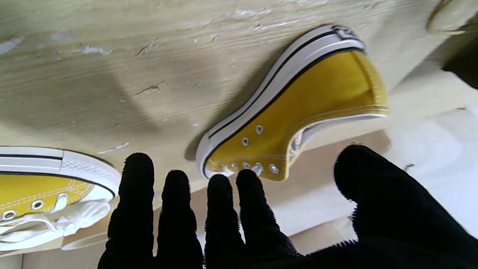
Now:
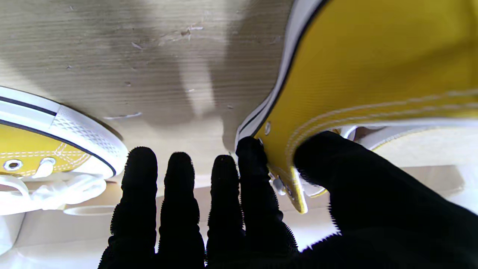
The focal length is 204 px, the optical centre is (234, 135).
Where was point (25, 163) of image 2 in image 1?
[46, 201]
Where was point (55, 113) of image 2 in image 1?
[61, 158]
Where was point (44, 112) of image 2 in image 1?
[53, 158]
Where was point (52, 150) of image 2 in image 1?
[65, 187]
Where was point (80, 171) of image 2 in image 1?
[87, 199]
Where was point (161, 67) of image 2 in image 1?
[142, 109]
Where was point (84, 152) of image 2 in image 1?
[89, 183]
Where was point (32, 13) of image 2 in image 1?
[49, 95]
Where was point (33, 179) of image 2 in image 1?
[52, 214]
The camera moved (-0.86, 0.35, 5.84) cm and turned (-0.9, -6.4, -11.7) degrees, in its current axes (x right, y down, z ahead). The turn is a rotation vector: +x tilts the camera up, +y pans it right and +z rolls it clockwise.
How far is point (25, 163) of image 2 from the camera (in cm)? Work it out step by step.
In image 1: (46, 201)
Lens distortion: small
With the camera's turn undone = (46, 201) rotated by (0.9, 6.4, 11.7) degrees = (77, 158)
Shift in x = 77 - 25 = 52 px
Pixels from centre = 77 - 234 = -157 px
Depth = (focal length * move right - pixels from centre * move ahead) / shift = (204 * (-0.86) - (-157) * 5.84) / 52 = (-175.44 - (-916.88)) / 52 = 741.44 / 52 = 14.3 cm
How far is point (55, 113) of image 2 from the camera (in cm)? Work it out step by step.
In image 1: (61, 158)
Lens distortion: small
With the camera's turn undone = (61, 158) rotated by (0.9, 6.4, 11.7) degrees = (96, 123)
Shift in x = 96 - 55 = 41 px
Pixels from centre = 96 - 234 = -138 px
Depth = (focal length * move right - pixels from centre * move ahead) / shift = (204 * (-0.86) - (-138) * 5.84) / 41 = (-175.44 - (-805.92)) / 41 = 630.48 / 41 = 15.4 cm
